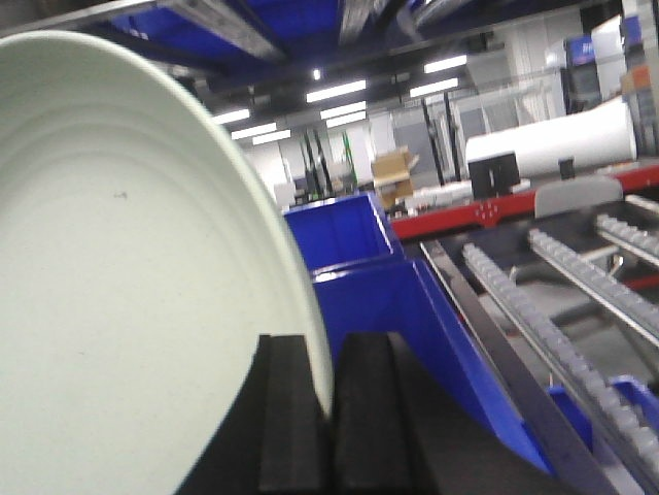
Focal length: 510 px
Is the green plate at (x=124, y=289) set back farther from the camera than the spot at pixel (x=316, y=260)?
No
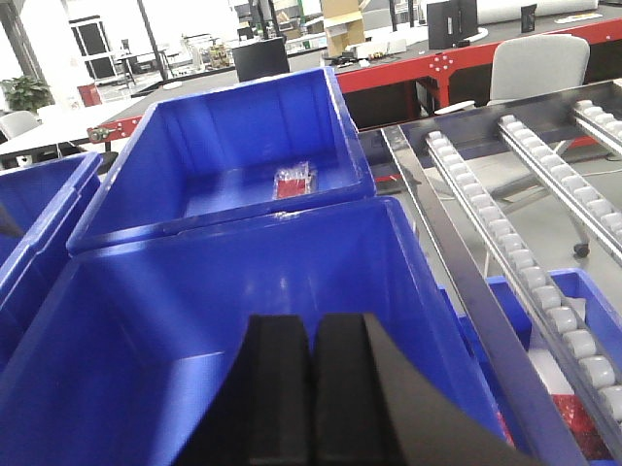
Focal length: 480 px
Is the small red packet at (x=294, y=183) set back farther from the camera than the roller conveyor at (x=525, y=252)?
Yes
